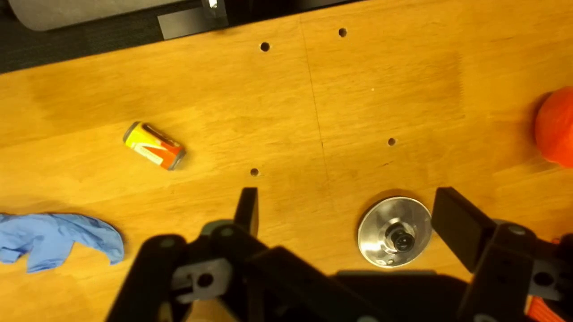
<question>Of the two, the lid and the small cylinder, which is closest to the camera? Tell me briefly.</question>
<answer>Closer: the small cylinder</answer>
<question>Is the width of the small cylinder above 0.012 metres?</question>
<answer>Yes.</answer>
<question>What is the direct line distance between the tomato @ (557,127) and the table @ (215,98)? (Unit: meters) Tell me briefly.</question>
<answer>It comes to 0.362 metres.</answer>
